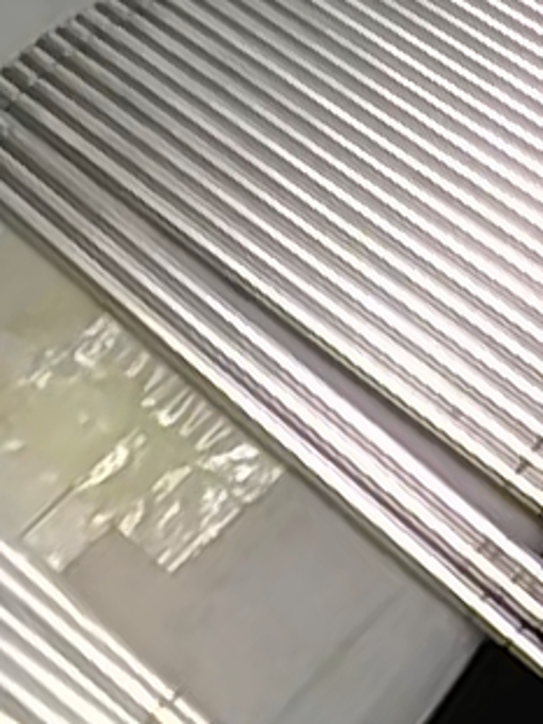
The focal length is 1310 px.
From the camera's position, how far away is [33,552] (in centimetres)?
35.0

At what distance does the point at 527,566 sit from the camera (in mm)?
342

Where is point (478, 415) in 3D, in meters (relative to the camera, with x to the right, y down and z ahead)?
(0.057, 0.014, 0.363)

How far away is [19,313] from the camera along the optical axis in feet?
1.251

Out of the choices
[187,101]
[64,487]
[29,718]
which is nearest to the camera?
[29,718]

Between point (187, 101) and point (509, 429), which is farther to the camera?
point (187, 101)

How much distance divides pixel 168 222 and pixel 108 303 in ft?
0.104

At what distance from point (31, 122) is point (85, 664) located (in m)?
0.170

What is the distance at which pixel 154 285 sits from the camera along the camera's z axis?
0.381 meters

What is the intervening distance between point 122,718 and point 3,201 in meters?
0.157

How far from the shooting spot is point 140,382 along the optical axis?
37.3 cm

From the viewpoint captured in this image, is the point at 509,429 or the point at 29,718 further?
the point at 509,429

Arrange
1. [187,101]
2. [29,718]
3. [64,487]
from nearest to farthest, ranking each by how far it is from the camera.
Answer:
[29,718]
[64,487]
[187,101]

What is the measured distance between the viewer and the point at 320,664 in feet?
1.101

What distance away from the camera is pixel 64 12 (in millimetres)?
429

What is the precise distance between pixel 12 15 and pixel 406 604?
0.757 ft

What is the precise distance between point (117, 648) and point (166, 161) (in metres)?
0.147

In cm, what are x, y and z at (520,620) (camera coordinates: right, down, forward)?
(6.2, 6.4, 33.7)

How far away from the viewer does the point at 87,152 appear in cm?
40.5

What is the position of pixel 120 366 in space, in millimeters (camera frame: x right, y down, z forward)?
(-43, 1, 375)

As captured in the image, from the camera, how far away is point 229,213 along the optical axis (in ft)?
1.285

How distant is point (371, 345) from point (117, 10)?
15.1 centimetres
